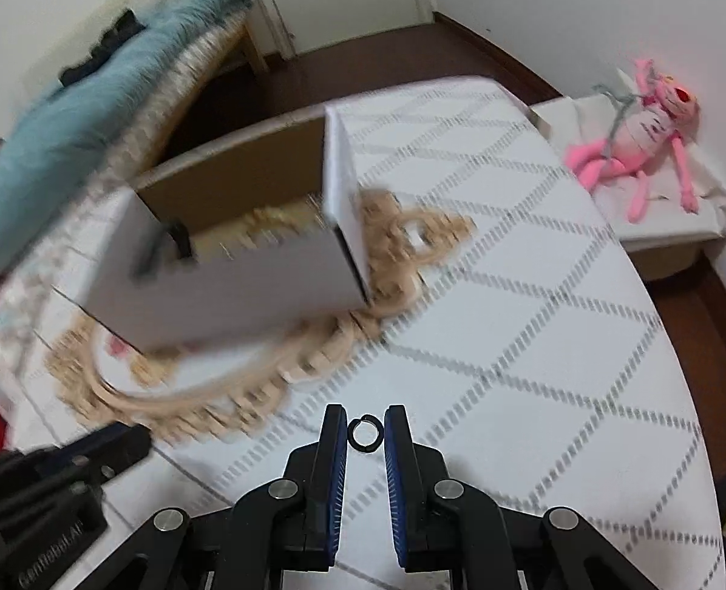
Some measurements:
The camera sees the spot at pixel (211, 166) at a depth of 25.4 centimetres.
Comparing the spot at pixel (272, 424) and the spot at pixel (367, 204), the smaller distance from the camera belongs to the spot at pixel (272, 424).
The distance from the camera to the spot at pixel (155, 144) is 69.8 centimetres.
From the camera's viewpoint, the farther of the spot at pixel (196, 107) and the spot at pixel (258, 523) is the spot at pixel (196, 107).
